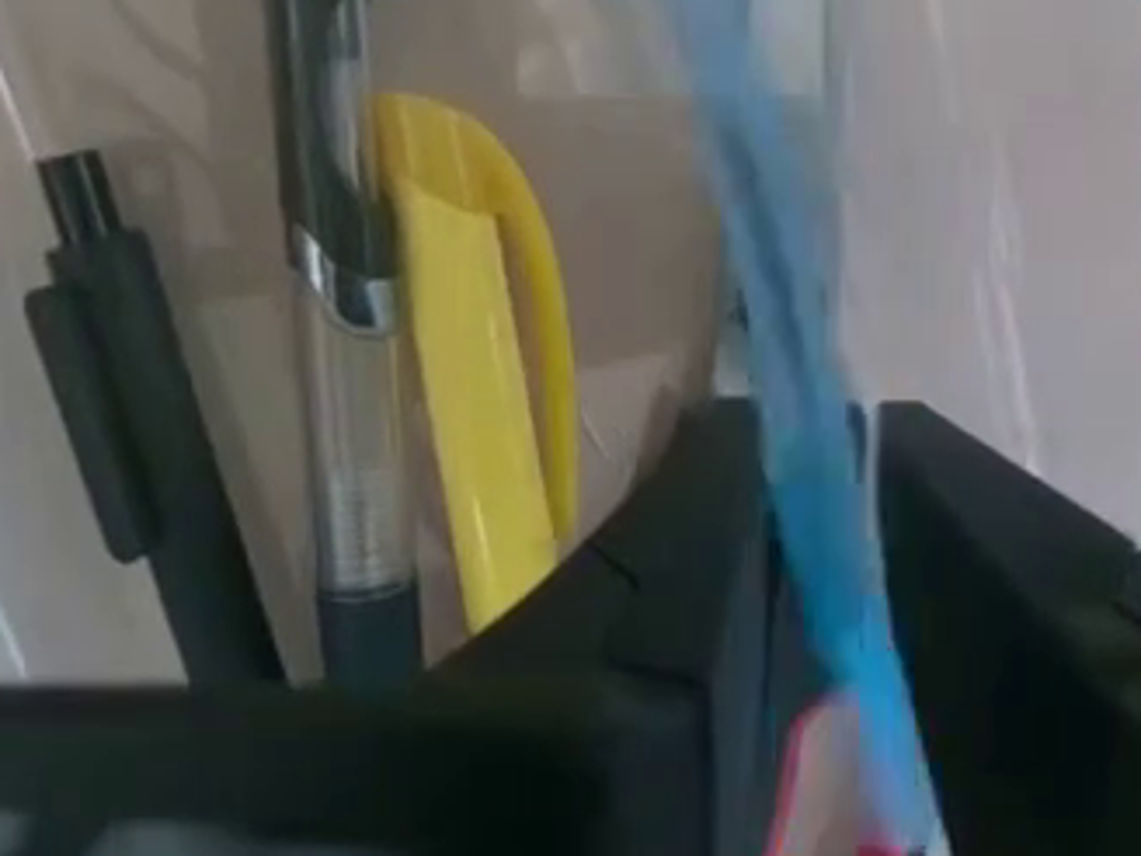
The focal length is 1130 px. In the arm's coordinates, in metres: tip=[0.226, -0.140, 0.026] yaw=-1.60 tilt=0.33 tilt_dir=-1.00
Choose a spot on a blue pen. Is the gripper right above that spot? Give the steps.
Blue pen: pixel (746, 276)
Spot straight below the gripper: (695, 373)
Error right in the picture ≈ 0.006 m
Error up in the picture ≈ 0.012 m
Picture right, in the arm's axes = (cos(yaw), sin(yaw)) = (cos(-1.60), sin(-1.60)) = (-0.029, -1.000)
Picture up, in the arm's axes = (-sin(yaw), cos(yaw)) = (1.000, -0.029)
Move = error right * picture right + error up * picture up = 0.006 * (-0.029, -1.000) + 0.012 * (1.000, -0.029) = (0.012, -0.006) m
Target = tip + move = (0.226, -0.140) + (0.012, -0.006) = (0.238, -0.146) m
Distance to move = sqrt(0.012^2 + (-0.006)^2) = 0.013 m
Lined up (within 0.02 m)? 0.013 < 0.02, so yes
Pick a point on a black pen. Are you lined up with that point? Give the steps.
Black pen: pixel (318, 172)
Spot straight below the gripper: (695, 373)
Error right in the picture ≈ -0.045 m
Error up in the picture ≈ 0.027 m
Picture right, in the arm's axes = (cos(yaw), sin(yaw)) = (cos(-1.60), sin(-1.60)) = (-0.029, -1.000)
Picture up, in the arm's axes = (-sin(yaw), cos(yaw)) = (1.000, -0.029)
Move = error right * picture right + error up * picture up = -0.045 * (-0.029, -1.000) + 0.027 * (1.000, -0.029) = (0.028, 0.044) m
Target = tip + move = (0.226, -0.140) + (0.028, 0.044) = (0.254, -0.096) m
Distance to move = sqrt(0.028^2 + 0.044^2) = 0.052 m
Lined up (within 0.02 m)? 0.052 >= 0.02, so no
